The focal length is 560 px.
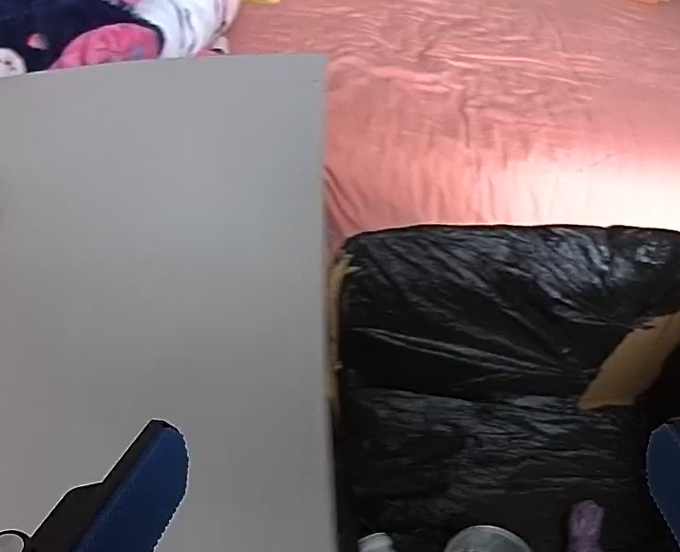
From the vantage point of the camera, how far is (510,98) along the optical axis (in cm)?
89.4

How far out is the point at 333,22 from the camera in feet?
3.430

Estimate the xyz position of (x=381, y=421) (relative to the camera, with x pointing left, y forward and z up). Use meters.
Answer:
(-0.033, 0.453, -0.120)

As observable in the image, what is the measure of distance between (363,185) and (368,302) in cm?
41.9

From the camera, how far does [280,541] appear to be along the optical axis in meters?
0.162

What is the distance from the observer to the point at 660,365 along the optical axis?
0.464 metres

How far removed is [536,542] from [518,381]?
0.146m

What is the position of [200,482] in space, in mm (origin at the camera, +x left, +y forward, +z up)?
(47, 174, -67)

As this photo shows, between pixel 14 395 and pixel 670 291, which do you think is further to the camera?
pixel 670 291

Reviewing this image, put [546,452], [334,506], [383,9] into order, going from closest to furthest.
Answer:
[334,506]
[546,452]
[383,9]

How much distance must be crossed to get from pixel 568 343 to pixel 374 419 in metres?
0.175

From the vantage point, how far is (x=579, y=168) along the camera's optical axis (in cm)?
79.9

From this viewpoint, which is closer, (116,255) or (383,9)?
(116,255)

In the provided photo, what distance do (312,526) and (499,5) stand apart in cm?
129.0

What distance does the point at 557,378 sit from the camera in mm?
483

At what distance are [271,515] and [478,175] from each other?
2.305ft

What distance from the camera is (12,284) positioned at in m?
0.226

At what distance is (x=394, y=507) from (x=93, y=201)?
0.323 m

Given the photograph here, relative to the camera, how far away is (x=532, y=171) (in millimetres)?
796

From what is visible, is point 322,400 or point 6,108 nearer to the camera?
point 322,400

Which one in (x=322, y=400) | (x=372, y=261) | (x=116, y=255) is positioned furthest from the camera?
(x=372, y=261)

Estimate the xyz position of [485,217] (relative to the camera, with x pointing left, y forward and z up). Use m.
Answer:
(-0.216, 0.818, 0.087)

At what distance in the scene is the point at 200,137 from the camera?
298 millimetres
